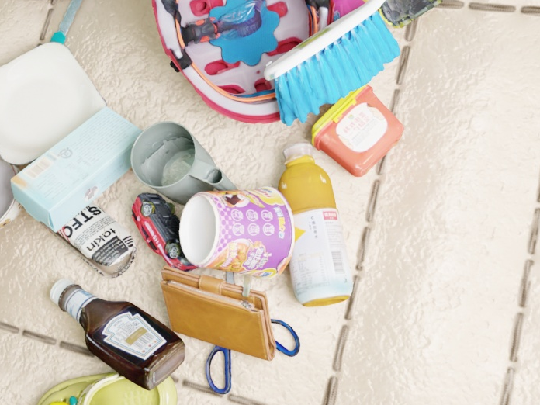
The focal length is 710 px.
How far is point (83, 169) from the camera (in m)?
0.897
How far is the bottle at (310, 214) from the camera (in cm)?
83.1
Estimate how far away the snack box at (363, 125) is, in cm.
83.9
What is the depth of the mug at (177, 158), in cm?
88.0
